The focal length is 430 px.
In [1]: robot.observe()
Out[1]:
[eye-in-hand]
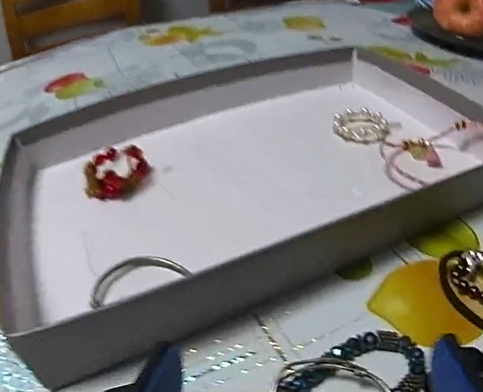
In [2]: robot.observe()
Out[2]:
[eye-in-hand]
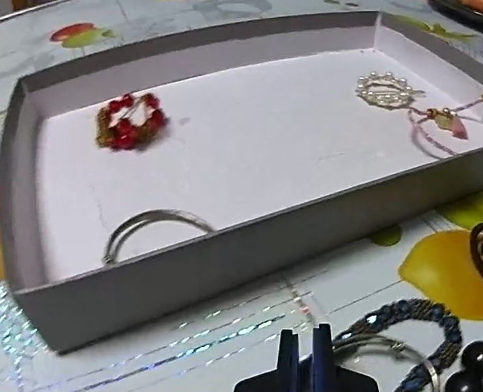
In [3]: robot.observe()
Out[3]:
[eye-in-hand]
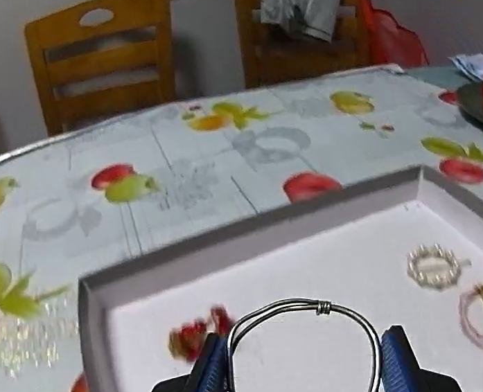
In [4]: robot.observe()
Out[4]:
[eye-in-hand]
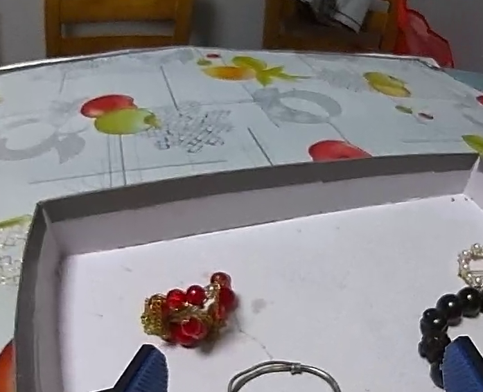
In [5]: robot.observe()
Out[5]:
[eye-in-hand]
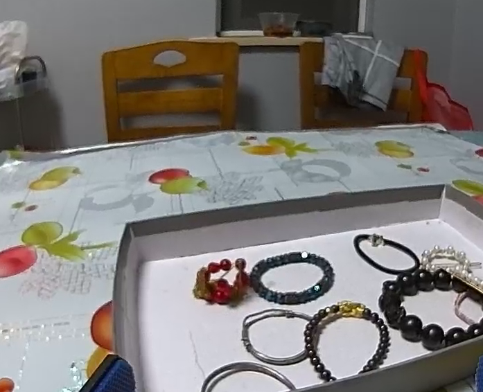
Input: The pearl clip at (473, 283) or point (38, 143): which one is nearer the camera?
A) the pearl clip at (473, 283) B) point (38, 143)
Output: A
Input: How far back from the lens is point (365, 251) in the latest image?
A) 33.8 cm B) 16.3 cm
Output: A
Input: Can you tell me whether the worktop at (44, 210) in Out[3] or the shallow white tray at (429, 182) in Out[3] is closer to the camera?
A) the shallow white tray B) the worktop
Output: A
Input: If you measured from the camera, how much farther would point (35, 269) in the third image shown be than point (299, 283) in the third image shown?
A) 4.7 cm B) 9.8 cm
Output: A
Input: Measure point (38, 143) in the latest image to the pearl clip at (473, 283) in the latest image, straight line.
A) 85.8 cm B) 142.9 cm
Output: B
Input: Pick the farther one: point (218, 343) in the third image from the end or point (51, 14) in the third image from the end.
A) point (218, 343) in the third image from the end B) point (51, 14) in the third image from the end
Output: B
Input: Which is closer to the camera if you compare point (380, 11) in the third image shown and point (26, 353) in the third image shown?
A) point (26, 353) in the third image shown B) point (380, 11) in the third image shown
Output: A
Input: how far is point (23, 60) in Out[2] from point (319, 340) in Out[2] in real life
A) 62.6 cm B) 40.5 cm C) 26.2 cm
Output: B
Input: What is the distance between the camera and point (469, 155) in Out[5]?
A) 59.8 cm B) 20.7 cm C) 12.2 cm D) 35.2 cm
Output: A
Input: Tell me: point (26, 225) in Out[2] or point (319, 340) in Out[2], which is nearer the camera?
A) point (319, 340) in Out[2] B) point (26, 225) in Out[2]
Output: A
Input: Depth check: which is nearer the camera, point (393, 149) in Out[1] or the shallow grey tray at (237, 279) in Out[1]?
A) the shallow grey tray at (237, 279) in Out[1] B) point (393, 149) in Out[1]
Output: A
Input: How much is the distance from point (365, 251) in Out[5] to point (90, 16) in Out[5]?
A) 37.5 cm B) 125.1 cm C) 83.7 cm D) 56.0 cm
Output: B
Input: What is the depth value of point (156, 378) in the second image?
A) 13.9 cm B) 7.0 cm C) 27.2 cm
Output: A
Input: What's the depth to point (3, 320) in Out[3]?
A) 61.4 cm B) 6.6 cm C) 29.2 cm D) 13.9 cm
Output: C
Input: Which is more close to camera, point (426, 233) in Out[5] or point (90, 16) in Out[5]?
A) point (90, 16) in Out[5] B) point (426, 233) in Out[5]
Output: B
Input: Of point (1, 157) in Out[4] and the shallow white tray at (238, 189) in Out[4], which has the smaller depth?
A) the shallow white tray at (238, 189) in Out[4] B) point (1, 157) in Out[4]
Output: A
